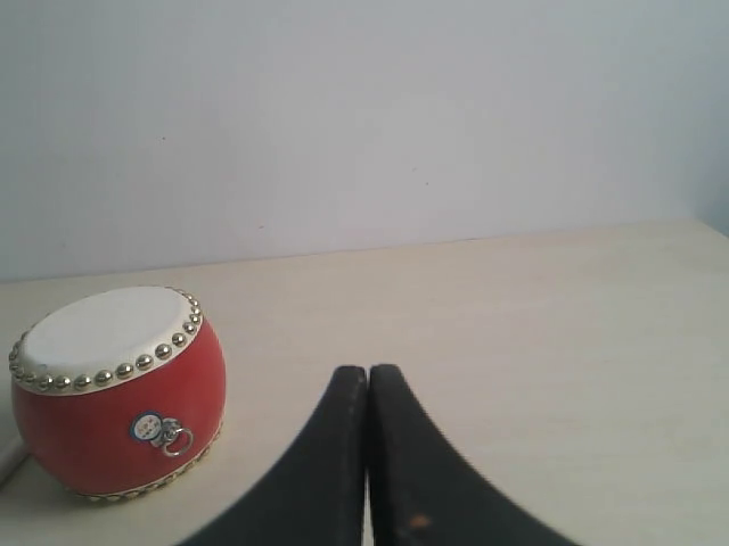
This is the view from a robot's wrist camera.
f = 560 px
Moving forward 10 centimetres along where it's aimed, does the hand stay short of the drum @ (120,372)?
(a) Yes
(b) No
a

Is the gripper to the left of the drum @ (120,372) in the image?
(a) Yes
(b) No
b

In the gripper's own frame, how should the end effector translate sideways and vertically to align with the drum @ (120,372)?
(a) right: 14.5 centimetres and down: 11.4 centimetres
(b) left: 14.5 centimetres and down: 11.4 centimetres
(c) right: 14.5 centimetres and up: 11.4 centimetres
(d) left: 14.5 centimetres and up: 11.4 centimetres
b

